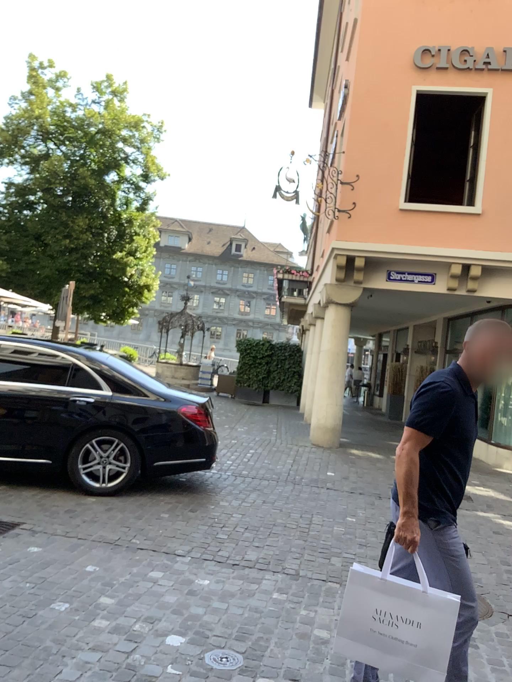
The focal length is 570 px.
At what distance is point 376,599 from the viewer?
2.20 meters

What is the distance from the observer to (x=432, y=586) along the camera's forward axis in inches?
90.1

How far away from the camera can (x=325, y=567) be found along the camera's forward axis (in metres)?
4.25

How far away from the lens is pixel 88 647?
2791 millimetres

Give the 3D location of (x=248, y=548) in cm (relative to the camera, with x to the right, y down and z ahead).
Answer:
(-7, 166, 453)

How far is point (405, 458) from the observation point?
2332 millimetres

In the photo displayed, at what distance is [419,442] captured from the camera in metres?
2.38

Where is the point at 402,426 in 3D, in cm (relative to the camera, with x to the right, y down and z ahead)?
(60, 36, 235)

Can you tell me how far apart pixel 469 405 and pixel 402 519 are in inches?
22.7

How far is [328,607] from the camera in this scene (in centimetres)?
357

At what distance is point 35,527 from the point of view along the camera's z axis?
4551mm

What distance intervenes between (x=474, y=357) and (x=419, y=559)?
86cm

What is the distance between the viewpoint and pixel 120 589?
11.6 feet

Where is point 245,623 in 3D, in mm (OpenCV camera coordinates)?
(-67, 1618, 3254)
